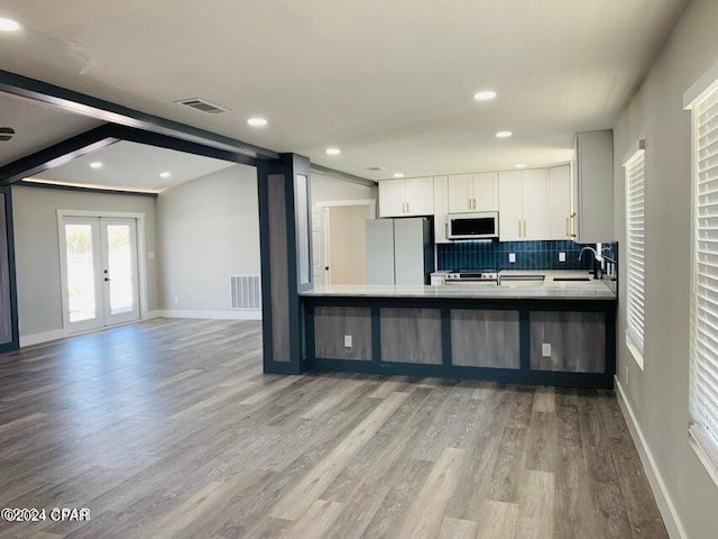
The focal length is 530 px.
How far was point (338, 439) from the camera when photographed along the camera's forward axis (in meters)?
3.68

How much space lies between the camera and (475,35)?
97.0 inches

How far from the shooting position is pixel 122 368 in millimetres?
6070

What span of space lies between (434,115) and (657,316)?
6.95ft

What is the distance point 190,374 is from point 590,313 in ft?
13.4

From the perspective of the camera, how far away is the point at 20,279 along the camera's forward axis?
7.73 meters

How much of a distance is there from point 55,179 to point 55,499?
21.4 ft

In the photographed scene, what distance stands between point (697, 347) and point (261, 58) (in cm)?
238

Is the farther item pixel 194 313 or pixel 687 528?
pixel 194 313

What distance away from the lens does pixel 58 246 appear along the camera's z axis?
834cm

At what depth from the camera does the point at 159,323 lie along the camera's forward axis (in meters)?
9.53

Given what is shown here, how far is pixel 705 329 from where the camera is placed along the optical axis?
1.98 metres

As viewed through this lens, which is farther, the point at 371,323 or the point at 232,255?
the point at 232,255

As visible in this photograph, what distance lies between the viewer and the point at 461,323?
16.8 ft

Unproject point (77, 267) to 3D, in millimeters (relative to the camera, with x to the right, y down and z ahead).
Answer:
(-4694, -28, 8789)

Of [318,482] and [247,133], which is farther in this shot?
[247,133]

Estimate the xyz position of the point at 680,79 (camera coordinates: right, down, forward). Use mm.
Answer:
(1376, -814, 2252)

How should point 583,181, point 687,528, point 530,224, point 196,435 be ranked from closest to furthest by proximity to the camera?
point 687,528
point 196,435
point 583,181
point 530,224

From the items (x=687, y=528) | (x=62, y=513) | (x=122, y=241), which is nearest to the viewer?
(x=687, y=528)

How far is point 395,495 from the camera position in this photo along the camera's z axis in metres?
2.84

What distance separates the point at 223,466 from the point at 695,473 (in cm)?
251

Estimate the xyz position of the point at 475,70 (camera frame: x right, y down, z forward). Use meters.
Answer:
(0.65, -1.12, 2.96)

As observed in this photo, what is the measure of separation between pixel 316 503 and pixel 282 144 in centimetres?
329
